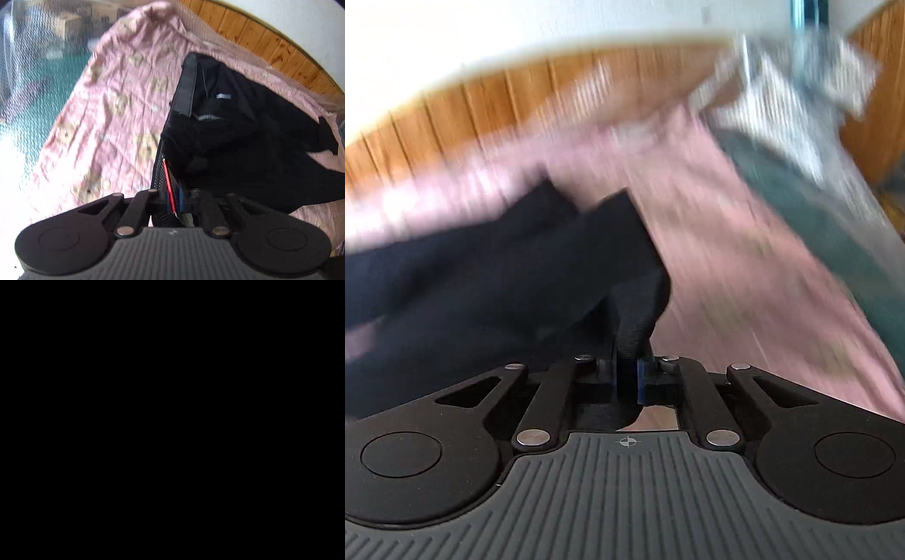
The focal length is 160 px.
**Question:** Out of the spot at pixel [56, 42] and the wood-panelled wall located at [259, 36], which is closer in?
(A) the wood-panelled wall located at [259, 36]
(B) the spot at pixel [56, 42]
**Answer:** B

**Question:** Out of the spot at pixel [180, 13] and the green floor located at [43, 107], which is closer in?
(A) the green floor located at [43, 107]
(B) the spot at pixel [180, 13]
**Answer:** A

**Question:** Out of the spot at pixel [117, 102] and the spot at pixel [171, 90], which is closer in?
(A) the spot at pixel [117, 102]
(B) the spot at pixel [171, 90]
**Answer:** A

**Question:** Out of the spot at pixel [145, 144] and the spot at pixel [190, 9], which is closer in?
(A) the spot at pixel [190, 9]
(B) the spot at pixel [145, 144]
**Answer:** B

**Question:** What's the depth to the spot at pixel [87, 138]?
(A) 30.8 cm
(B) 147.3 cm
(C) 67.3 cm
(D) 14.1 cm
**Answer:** A

